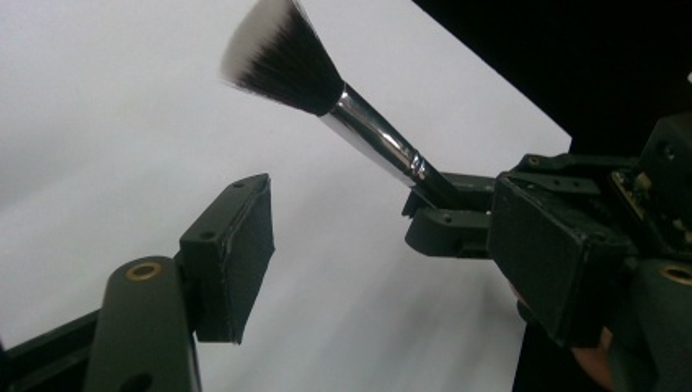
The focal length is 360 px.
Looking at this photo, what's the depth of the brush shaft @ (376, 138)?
~11.7 centimeters

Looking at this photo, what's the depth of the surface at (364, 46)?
~35.1 centimeters

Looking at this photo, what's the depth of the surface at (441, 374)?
~21.9 centimeters

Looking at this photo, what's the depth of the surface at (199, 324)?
~7.5 centimeters

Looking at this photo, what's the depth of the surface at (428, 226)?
~14.0 centimeters

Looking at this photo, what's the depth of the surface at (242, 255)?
~8.3 centimeters

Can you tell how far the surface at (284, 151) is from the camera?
~25.1 centimeters

